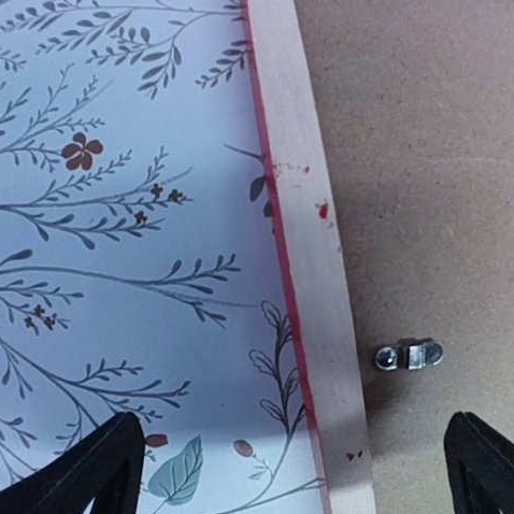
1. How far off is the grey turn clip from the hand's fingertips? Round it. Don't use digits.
five centimetres
